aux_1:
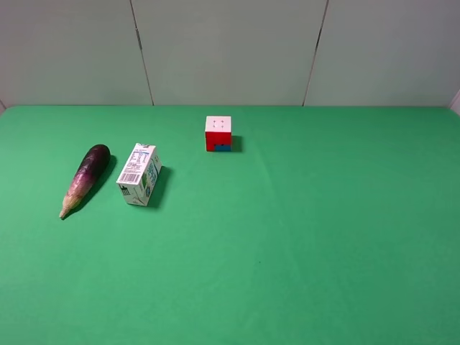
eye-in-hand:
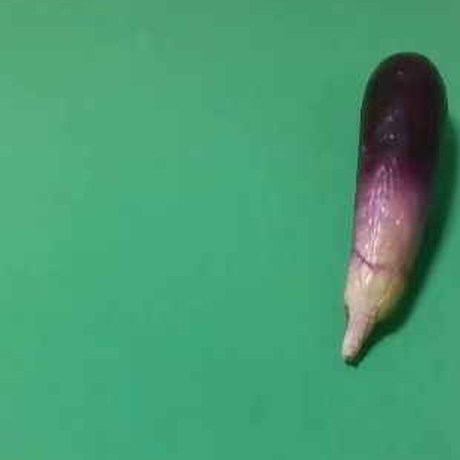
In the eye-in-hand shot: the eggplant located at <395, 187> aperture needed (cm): 3.2
